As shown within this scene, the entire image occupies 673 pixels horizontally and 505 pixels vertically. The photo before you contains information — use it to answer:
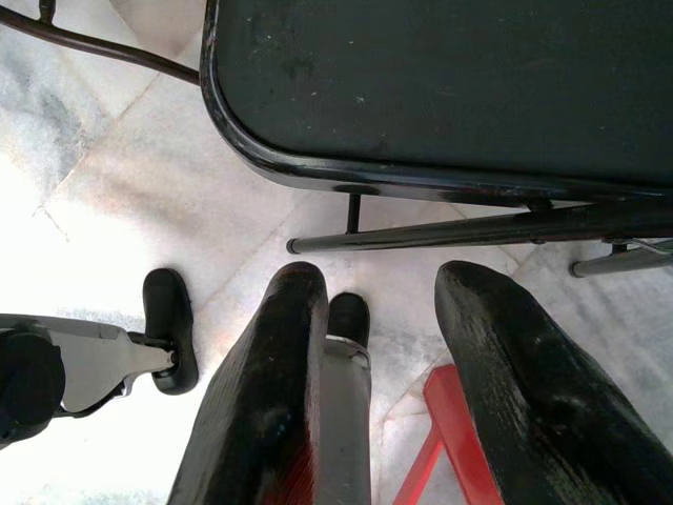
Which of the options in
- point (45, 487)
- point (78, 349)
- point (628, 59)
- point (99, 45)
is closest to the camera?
point (628, 59)

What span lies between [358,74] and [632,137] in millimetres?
155

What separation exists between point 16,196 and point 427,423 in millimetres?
750

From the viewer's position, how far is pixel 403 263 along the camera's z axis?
0.656m

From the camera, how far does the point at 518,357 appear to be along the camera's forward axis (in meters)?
0.064

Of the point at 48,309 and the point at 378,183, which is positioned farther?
the point at 48,309

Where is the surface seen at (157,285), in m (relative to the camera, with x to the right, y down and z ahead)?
(-0.271, 0.055, 0.636)

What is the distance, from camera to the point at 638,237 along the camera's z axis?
225 millimetres

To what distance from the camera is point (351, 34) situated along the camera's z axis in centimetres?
24.3

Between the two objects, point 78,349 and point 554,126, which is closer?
point 554,126

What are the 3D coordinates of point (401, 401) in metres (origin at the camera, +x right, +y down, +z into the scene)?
(0.096, 0.232, 0.649)

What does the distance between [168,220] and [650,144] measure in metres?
0.622

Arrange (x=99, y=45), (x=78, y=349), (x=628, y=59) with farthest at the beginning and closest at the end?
(x=99, y=45)
(x=78, y=349)
(x=628, y=59)

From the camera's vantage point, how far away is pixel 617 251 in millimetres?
472

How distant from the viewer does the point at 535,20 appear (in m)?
0.236

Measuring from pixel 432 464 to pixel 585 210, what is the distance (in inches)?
15.94

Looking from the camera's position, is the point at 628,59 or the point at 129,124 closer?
the point at 628,59

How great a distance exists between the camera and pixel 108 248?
67.7cm

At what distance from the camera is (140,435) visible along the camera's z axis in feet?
2.179

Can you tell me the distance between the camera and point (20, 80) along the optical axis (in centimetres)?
69.9

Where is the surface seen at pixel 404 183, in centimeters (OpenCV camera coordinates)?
(3.7, -3.7, 24.0)

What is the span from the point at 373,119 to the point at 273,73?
64mm

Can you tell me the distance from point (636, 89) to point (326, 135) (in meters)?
0.172
